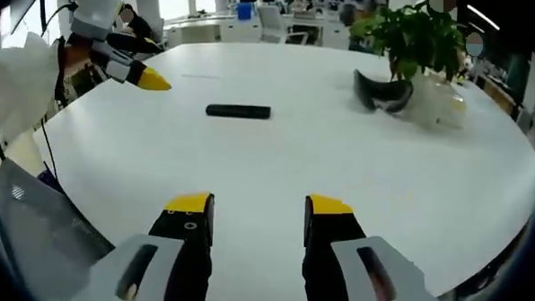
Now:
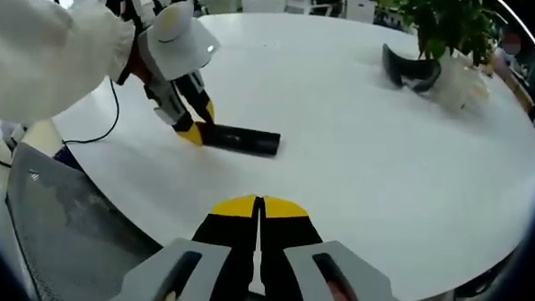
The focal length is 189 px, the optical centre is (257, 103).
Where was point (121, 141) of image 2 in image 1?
[100, 166]
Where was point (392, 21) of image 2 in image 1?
[368, 44]
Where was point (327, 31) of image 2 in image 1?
[301, 60]
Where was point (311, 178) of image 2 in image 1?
[284, 203]
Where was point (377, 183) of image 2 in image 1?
[351, 204]
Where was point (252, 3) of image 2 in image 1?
[230, 31]
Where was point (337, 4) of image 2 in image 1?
[313, 32]
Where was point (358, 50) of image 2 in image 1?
[331, 77]
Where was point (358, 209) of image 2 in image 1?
hidden
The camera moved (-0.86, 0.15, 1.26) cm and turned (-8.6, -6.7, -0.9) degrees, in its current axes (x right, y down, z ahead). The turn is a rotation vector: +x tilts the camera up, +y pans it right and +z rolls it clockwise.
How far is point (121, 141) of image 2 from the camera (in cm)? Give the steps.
Same point in image 1: (100, 166)
Lens distortion: too large to triangulate
Depth by eye ≈ 29.7 cm
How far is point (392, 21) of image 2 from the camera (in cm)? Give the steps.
Same point in image 1: (368, 44)
Lens distortion: too large to triangulate
Depth by eye ≈ 237.6 cm
